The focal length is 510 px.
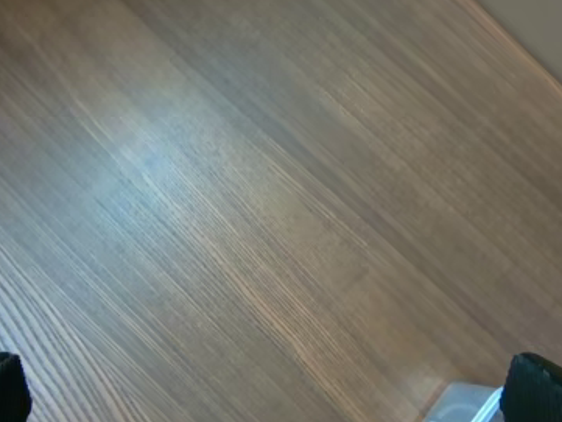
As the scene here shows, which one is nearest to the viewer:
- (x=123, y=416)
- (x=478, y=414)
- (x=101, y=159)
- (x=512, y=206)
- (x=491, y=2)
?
(x=478, y=414)

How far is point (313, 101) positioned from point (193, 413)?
11.83 inches

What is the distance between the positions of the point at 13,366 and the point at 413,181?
432 millimetres

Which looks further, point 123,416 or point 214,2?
point 214,2

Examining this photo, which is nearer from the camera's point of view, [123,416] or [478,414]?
[478,414]

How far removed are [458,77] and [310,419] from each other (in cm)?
35.7

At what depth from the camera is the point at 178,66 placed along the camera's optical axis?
48.2 cm

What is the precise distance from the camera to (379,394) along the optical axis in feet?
1.443

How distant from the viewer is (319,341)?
44.4 cm

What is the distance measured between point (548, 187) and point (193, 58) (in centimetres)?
36.8

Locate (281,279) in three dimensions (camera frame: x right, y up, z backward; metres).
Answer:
(0.000, -0.060, -0.451)

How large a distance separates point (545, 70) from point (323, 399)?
39.7 cm

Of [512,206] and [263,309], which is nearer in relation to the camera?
[263,309]

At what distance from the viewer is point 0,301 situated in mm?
424

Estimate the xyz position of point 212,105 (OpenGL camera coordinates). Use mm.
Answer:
(-65, 101, -477)

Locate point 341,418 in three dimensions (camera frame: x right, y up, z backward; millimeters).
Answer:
(51, -175, -433)

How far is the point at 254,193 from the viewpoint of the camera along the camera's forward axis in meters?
0.464

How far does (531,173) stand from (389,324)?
0.207m

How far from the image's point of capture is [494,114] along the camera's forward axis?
19.92 inches

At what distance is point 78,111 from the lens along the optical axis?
463 mm

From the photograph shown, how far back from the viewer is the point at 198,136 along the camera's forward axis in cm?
47.0

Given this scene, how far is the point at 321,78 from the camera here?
0.494 m

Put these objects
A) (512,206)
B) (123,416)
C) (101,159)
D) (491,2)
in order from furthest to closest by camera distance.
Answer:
(491,2)
(512,206)
(101,159)
(123,416)
